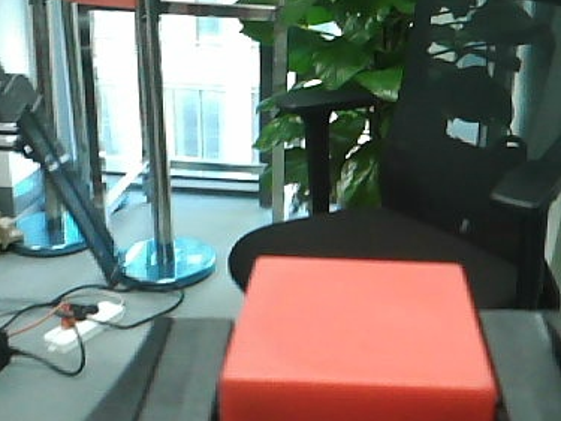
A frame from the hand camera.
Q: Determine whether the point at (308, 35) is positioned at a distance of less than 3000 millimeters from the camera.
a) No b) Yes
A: b)
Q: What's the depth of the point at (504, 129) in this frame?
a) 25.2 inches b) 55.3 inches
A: b)
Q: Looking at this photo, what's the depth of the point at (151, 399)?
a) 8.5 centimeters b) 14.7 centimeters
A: a)
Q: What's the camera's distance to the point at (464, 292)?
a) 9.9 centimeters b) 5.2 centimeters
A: a)
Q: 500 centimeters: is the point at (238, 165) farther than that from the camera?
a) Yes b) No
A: b)
